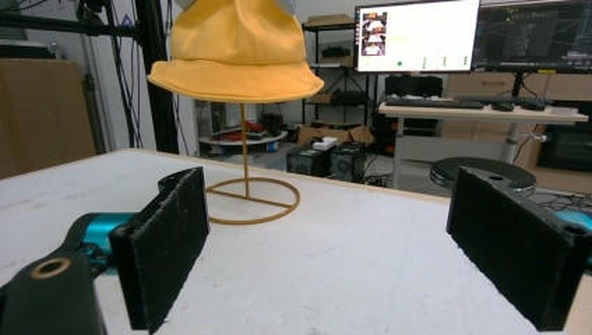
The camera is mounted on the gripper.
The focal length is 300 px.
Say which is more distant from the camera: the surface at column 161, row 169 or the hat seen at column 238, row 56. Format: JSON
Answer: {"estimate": "surface at column 161, row 169"}
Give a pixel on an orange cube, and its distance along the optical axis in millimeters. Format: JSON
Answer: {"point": null, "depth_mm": null}
